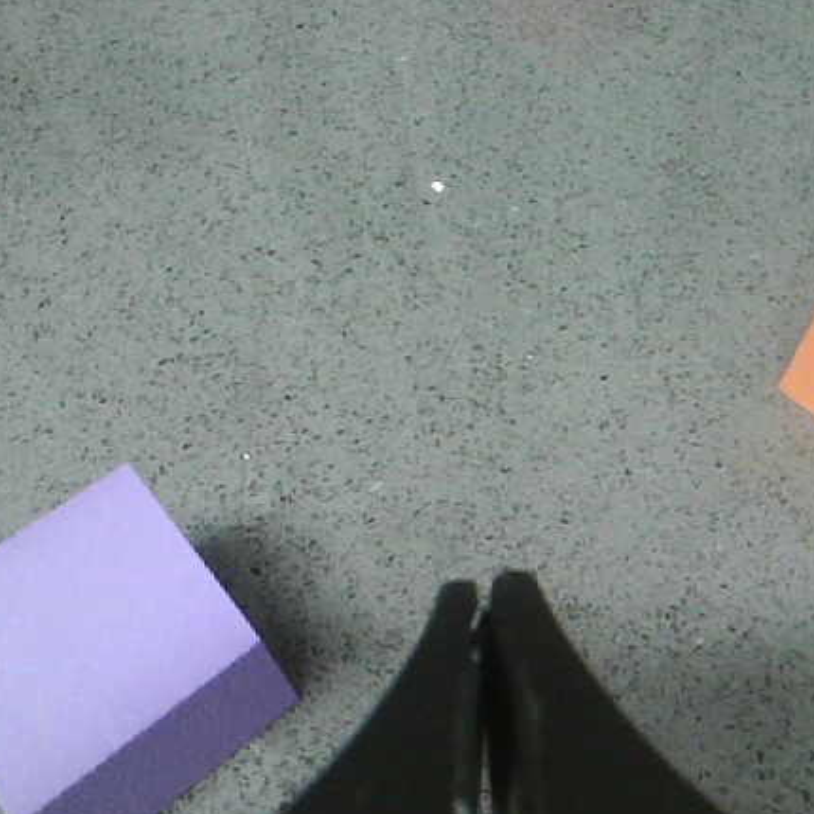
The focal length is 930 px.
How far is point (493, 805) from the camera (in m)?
0.106
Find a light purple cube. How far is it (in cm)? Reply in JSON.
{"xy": [99, 672], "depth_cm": 21.1}
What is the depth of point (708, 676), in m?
0.273
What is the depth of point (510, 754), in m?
0.090
